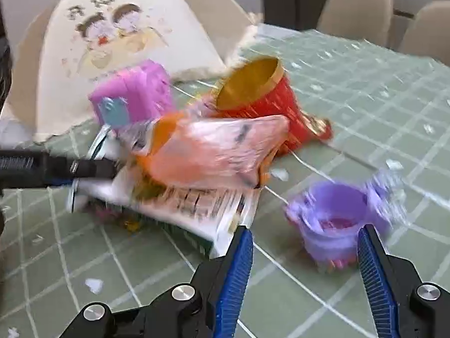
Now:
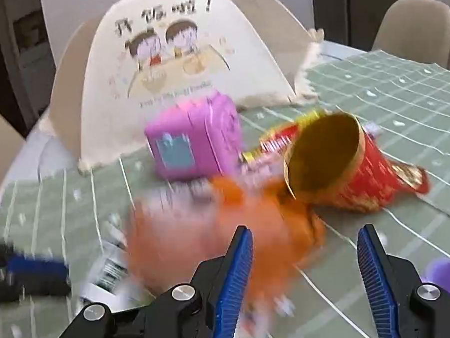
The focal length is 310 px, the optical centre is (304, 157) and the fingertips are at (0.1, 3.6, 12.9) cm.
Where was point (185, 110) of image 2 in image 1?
[122, 77]
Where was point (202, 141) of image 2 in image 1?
[135, 101]
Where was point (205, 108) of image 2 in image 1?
[139, 74]
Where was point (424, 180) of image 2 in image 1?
[327, 128]
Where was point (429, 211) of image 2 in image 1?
[331, 153]
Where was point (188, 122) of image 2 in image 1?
[124, 86]
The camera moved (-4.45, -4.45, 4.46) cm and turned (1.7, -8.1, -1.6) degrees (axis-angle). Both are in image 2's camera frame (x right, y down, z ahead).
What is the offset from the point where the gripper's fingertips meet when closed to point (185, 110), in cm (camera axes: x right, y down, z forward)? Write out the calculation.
Same point in image 1: (122, 77)
Lens distortion: too large to triangulate
Depth ≈ 31.0 cm
Right of the camera ≈ -12.7 cm
Down from the camera ≈ -5.0 cm
From the fingertips = (right, down, depth) - fingertips = (-12.7, -5.0, 31.0) - (0.1, 3.6, 12.9) = (-12.8, -8.6, 18.1) cm
Would closing now pinch that exact spot? no
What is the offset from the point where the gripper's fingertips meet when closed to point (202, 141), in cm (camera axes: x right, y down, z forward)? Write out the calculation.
Same point in image 1: (135, 101)
Lens distortion: too large to triangulate
Depth ≈ 30.0 cm
Right of the camera ≈ -10.4 cm
Down from the camera ≈ -1.7 cm
From the fingertips = (right, down, depth) - fingertips = (-10.4, -1.7, 30.0) - (0.1, 3.6, 12.9) = (-10.5, -5.3, 17.1) cm
Would closing now pinch that exact spot? no
